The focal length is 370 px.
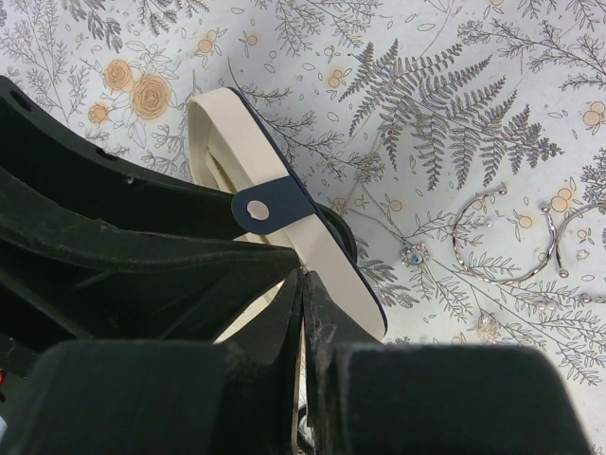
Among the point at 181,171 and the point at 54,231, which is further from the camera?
the point at 181,171

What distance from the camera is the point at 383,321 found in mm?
169

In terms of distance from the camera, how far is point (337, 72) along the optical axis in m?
0.283

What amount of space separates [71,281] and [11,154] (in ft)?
0.175

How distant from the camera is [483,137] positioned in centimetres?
26.0

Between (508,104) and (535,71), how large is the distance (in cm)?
2.7

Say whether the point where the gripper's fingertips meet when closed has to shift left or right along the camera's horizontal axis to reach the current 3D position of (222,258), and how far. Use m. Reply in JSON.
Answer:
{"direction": "left", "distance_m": 0.031}

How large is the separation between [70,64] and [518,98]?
0.382m

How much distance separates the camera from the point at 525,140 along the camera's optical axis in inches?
9.98

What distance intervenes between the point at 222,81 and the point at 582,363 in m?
0.338

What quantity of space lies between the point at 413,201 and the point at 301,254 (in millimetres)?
136

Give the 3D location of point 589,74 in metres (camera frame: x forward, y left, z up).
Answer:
(0.245, -0.189, 0.105)

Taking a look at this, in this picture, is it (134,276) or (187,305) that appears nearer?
(134,276)

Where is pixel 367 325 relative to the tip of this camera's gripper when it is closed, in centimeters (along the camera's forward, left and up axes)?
(1.7, -2.8, -2.4)

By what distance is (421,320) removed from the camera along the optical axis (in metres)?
0.270

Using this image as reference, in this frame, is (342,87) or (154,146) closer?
(342,87)

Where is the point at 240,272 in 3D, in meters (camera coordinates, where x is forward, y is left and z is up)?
(0.151, 0.027, -0.017)

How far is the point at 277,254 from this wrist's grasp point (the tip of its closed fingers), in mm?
18

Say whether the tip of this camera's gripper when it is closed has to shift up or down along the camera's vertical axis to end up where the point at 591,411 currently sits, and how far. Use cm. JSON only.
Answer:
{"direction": "down", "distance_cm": 10.2}

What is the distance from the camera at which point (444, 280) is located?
26.7 centimetres

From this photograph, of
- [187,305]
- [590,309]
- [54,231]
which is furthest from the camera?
[590,309]

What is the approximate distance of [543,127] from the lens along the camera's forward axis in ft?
0.824

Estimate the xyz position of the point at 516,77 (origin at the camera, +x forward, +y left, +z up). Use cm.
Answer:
(25.5, -14.6, 10.7)

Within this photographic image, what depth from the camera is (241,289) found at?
0.518ft

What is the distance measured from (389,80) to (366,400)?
280 mm

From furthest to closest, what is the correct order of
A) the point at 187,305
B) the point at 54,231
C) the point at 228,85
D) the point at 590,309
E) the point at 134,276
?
1. the point at 228,85
2. the point at 590,309
3. the point at 187,305
4. the point at 134,276
5. the point at 54,231

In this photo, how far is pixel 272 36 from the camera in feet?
0.969
